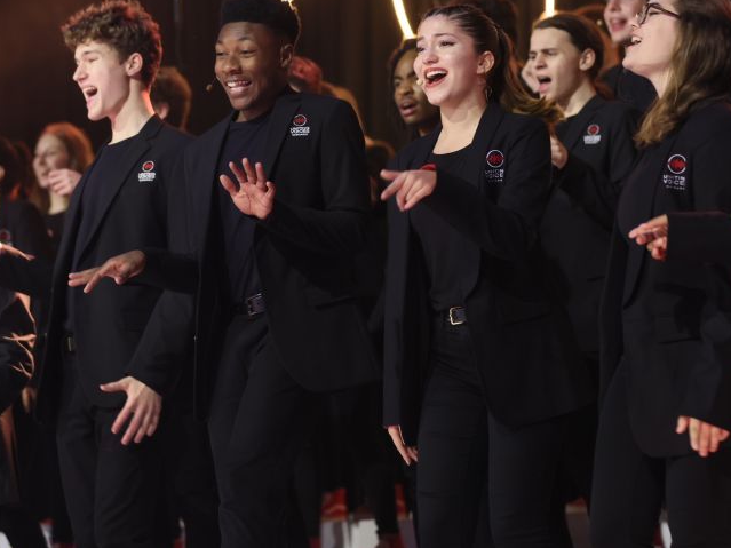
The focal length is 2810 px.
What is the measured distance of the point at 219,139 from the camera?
7.56 meters

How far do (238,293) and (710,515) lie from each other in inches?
70.0

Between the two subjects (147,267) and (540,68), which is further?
(540,68)

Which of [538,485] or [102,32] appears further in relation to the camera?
[102,32]

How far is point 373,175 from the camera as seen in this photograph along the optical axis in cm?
1071

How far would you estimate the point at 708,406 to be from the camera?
19.2ft

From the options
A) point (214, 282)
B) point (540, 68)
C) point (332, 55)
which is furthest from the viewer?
point (332, 55)

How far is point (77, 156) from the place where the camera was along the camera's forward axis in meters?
12.7

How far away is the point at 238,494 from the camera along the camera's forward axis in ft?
22.7

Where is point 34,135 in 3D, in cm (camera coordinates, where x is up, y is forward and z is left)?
(75, 1519, 179)

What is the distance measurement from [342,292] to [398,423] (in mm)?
512

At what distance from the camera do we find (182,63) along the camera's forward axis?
1396cm

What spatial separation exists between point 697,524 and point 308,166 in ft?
5.96

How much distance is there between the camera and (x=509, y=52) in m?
7.51

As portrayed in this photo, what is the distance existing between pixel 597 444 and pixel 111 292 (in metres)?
2.01

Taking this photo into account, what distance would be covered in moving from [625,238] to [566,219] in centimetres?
198

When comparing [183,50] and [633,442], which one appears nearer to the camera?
[633,442]

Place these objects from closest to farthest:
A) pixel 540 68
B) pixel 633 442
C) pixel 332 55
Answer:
pixel 633 442
pixel 540 68
pixel 332 55

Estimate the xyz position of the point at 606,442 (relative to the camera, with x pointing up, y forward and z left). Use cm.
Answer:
(-37, 625, -54)

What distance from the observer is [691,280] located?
615 centimetres

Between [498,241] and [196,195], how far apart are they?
1298mm

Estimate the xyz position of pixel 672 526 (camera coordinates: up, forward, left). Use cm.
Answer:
(-53, 594, -65)

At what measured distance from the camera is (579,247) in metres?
8.37
